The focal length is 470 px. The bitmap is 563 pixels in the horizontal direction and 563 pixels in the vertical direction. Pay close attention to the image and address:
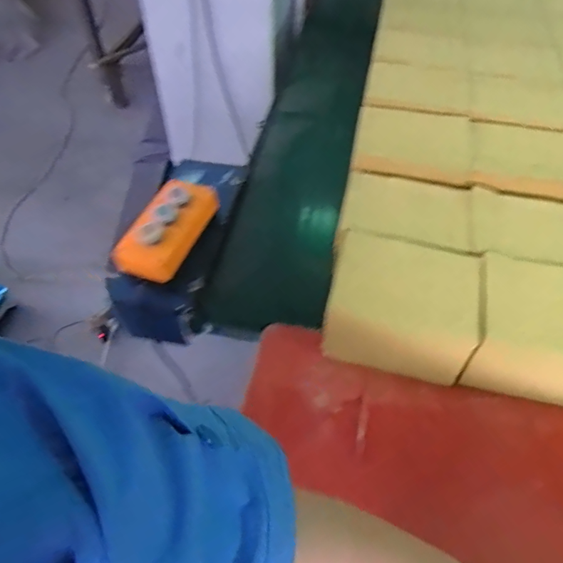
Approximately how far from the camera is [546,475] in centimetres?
51.3

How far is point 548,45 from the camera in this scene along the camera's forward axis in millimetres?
840

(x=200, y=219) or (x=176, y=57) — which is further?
(x=176, y=57)

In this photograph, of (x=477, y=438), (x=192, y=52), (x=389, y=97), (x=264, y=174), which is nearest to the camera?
(x=477, y=438)

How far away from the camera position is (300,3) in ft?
3.811

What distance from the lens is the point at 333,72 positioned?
87.6 cm

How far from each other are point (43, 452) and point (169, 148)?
51.33 inches

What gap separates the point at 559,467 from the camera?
1.702 ft

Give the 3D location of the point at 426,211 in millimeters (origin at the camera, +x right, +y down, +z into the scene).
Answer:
(187, -91, 607)

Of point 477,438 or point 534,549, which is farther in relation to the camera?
point 477,438

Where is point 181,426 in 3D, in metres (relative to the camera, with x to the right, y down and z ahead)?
(-0.053, 0.077, 0.249)

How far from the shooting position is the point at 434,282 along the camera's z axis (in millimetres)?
535

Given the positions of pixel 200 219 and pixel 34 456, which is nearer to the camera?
pixel 34 456

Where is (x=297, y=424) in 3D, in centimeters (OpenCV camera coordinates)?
(1.8, 16.4, 54.0)

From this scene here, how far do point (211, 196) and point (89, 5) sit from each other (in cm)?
207.0

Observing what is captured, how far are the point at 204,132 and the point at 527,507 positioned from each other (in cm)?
112.4

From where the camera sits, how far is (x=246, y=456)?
27.2 centimetres

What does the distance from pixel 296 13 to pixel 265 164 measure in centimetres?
55.3

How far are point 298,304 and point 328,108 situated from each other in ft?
1.302

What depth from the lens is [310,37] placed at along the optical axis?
3.402ft

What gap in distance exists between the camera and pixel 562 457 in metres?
0.525

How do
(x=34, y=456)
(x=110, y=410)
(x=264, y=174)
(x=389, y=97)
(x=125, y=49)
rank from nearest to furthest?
(x=34, y=456), (x=110, y=410), (x=389, y=97), (x=264, y=174), (x=125, y=49)

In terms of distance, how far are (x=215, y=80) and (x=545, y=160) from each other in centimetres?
80.5
